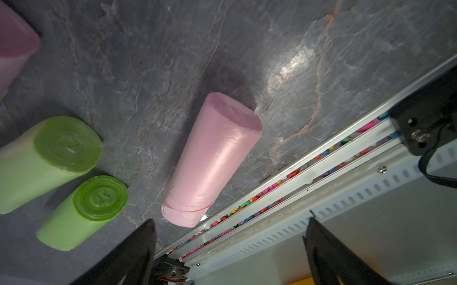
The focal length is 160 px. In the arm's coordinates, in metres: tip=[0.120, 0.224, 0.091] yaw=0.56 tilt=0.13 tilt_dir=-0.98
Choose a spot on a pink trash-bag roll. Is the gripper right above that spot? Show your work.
Pink trash-bag roll: at (226, 133)
Going straight down, the gripper lands at: (229, 172)
Offset right in the image ≈ -0.002 m
Offset up in the image ≈ 0.036 m
Image right, in the arm's axes = (cos(yaw), sin(yaw)) = (cos(0.56), sin(0.56)) = (0.847, 0.531)
Image up, in the arm's axes = (-sin(yaw), cos(yaw)) = (-0.531, 0.847)
Move = offset right × image right + offset up × image up = -0.002 × (0.847, 0.531) + 0.036 × (-0.531, 0.847) = (-0.021, 0.029) m
New position = tip + move = (0.120, 0.224) + (-0.021, 0.029) = (0.099, 0.253) m
Length of the move = √((-0.021)² + 0.029²) = 0.036 m
Lined up (within 0.02 m)? 0.036 ≥ 0.02, so no
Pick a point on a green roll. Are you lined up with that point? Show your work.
Green roll: at (97, 201)
Going straight down, the gripper lands at: (229, 172)
Offset right in the image ≈ -0.137 m
Offset up in the image ≈ -0.050 m
Image right, in the arm's axes = (cos(yaw), sin(yaw)) = (cos(0.56), sin(0.56)) = (0.847, 0.531)
Image up, in the arm's axes = (-sin(yaw), cos(yaw)) = (-0.531, 0.847)
Move = offset right × image right + offset up × image up = -0.137 × (0.847, 0.531) + (-0.050) × (-0.531, 0.847) = (-0.089, -0.115) m
New position = tip + move = (0.120, 0.224) + (-0.089, -0.115) = (0.031, 0.109) m
Length of the move = √((-0.089)² + (-0.115)²) = 0.145 m
Lined up (within 0.02 m)? 0.145 ≥ 0.02, so no
